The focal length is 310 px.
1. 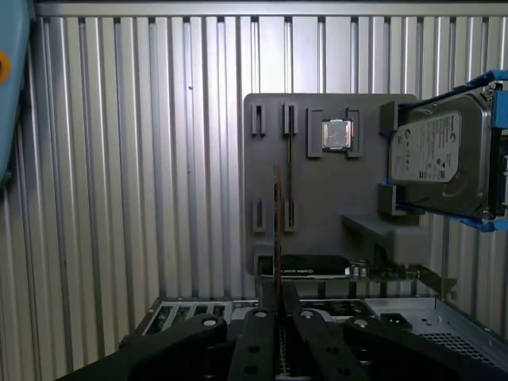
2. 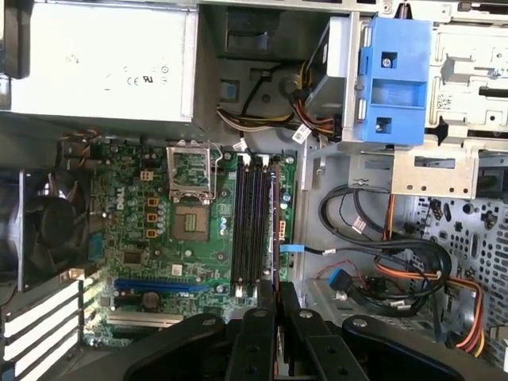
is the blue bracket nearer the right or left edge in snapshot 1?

Left.

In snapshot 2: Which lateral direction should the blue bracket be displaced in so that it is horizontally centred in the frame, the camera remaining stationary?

Left.

